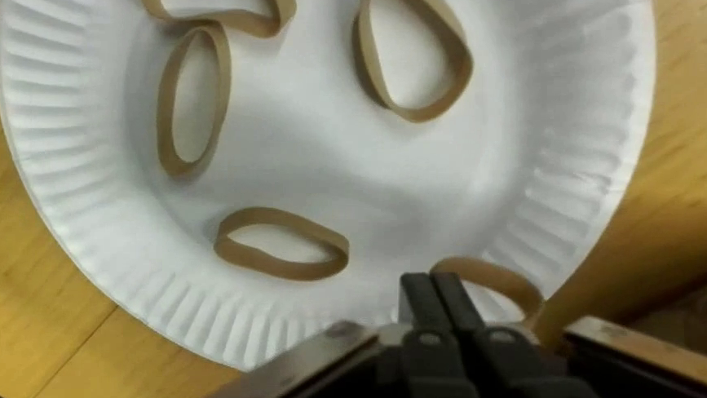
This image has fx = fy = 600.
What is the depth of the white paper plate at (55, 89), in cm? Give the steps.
Physical span ~ 22.2 cm
Edges: (15, 164), (636, 164)
Span in the image = 636 - 15 = 621 px
Depth = focal length * physical span / span in the image = 600 * 22.2 / 621 = 21.4 cm
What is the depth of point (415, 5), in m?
0.194
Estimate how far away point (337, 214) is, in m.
0.237
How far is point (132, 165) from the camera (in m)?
0.237
